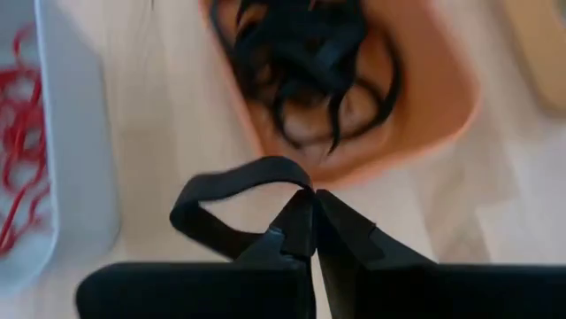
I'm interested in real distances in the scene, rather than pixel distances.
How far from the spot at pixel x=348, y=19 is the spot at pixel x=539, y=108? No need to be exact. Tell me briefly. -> Approximately 20 cm.
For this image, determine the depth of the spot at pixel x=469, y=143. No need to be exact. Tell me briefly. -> Depth: 25 cm.
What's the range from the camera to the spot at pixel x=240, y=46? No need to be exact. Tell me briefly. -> Approximately 20 cm.
